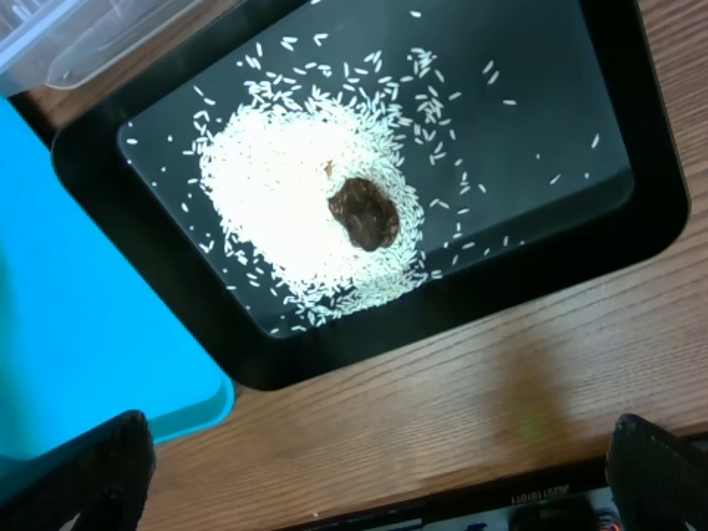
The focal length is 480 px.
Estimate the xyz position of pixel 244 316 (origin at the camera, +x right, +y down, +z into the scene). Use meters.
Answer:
(-0.073, 0.034, 0.323)

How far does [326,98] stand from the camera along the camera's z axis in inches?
9.62

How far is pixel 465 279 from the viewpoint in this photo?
0.926 feet

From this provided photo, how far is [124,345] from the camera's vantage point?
14.15 inches

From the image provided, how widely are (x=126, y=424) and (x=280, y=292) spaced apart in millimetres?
224

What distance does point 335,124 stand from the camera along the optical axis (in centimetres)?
25.0

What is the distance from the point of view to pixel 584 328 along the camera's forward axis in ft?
0.961

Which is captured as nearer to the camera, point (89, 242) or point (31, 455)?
point (89, 242)

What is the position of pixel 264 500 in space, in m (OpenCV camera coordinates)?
(-0.081, 0.214, 0.439)

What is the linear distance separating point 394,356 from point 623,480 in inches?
9.59

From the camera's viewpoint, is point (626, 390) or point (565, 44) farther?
point (626, 390)

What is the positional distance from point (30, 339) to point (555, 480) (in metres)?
0.409

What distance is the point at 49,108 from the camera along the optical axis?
0.900ft

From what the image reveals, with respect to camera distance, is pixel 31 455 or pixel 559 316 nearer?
pixel 559 316

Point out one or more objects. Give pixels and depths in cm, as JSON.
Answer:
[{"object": "black tray", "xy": [604, 207], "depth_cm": 25.2}]

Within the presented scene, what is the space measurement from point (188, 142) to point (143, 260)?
73 mm

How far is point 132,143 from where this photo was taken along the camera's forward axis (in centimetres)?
27.5

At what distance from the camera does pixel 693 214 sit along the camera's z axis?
246 mm
